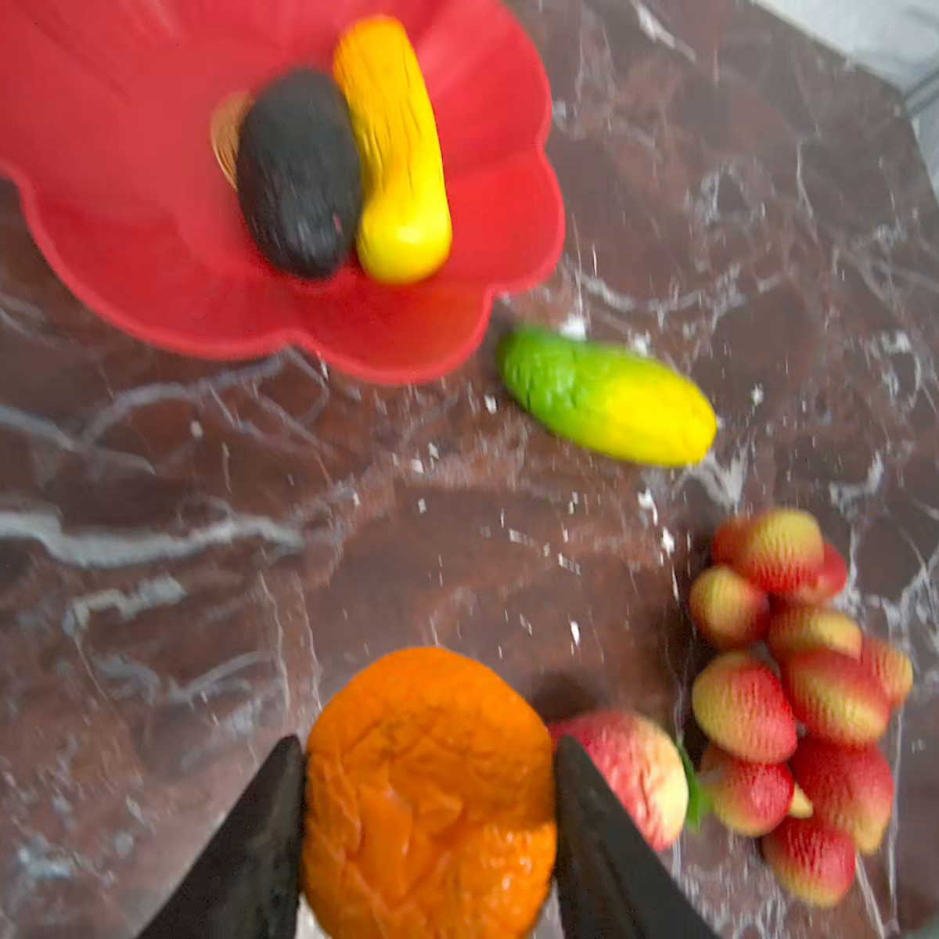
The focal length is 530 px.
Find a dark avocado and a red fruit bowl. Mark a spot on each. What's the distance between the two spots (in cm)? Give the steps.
Dark avocado: at (299, 154), depth ≈ 19.7 cm
Red fruit bowl: at (74, 92), depth ≈ 20.3 cm
Difference in the image plane ≈ 9.2 cm
Depth difference = 20.3 - 19.7 = 0.6 cm
Total distance = √(difference in the image plane² + depth difference²) = √(9.2² + 0.6²) = 9.2 cm
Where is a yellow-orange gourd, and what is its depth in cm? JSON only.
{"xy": [408, 223], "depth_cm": 21.7}
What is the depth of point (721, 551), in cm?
28.6
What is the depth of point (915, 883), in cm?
31.9
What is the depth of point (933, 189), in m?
0.642
